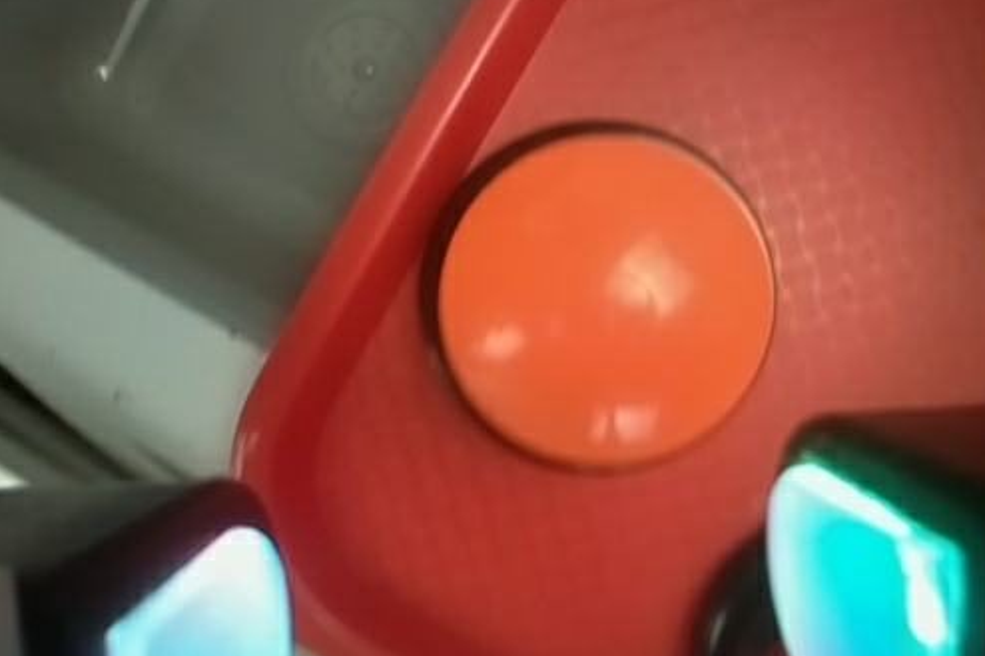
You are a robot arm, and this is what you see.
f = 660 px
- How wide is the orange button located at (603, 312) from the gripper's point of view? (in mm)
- 67 mm
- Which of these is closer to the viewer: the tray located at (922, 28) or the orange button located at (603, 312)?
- the orange button
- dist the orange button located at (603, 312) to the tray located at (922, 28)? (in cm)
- 11.4 cm
